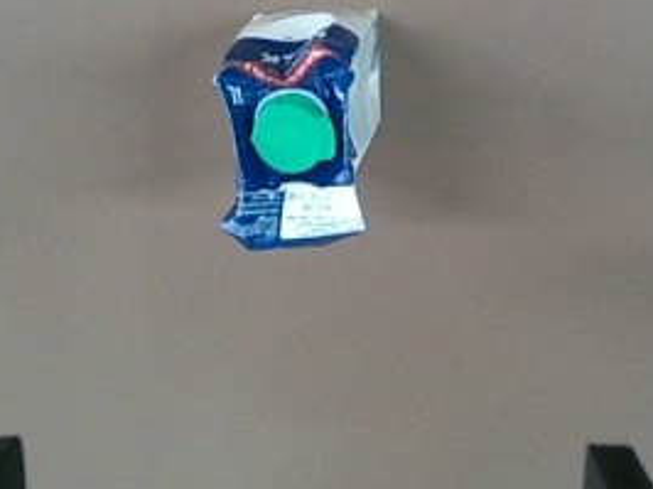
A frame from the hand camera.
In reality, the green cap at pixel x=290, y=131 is 3.4cm wide.
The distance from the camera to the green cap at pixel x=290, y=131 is 38.5cm.
